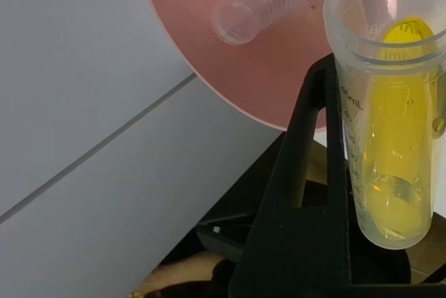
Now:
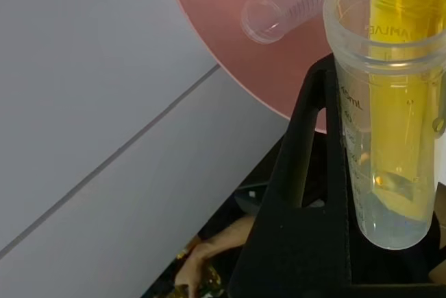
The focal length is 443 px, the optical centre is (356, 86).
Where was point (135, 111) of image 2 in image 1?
[97, 123]
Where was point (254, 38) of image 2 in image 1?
[226, 38]
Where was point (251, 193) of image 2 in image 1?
[216, 229]
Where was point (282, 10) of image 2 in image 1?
[255, 7]
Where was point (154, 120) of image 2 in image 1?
[117, 135]
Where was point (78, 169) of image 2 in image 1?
[31, 182]
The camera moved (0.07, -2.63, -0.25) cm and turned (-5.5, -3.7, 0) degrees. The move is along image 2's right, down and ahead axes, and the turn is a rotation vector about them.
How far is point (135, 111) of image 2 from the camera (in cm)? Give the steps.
Match in image 1: (97, 123)
Lens distortion: small
Without the rotation = (97, 123) rotated by (5.5, 3.7, 0) degrees = (135, 80)
Disparity in y = 80 - 111 = -31 px
Pixels from centre = 80 - 86 = -6 px
Depth = (focal length * move down - pixels from centre * move ahead) / disparity = (443 * (-2.63) - (-6) * (-0.25)) / (-31) = (-1165.09 - 1.5) / (-31) = -1166.59 / (-31) = 37.6 cm
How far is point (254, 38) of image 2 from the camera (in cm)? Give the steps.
Match in image 1: (226, 38)
Lens distortion: small
Without the rotation = (226, 38) rotated by (5.5, 3.7, 0) degrees = (255, -4)
Disparity in y = -4 - 38 = -42 px
Pixels from centre = -4 - 86 = -90 px
Depth = (focal length * move down - pixels from centre * move ahead) / disparity = (443 * (-2.63) - (-90) * (-0.25)) / (-42) = (-1165.09 - 22.5) / (-42) = -1187.59 / (-42) = 28.3 cm
